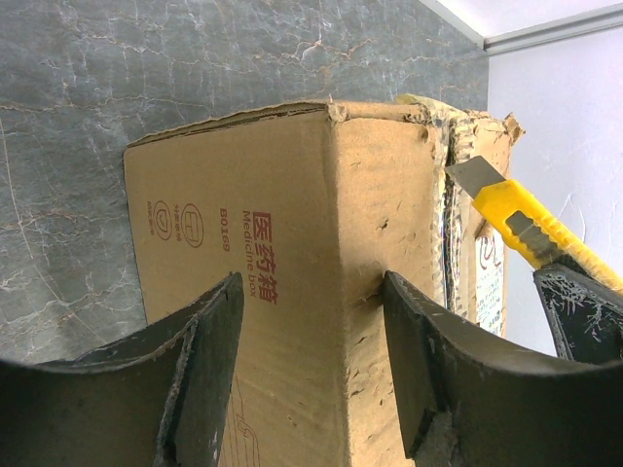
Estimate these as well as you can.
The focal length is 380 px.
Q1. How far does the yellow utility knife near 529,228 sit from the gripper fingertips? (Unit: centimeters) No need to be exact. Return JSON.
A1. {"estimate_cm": 10}

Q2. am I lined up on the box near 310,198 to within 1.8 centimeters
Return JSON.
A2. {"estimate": false}

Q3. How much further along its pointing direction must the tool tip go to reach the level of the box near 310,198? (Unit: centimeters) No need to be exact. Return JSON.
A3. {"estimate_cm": 1}

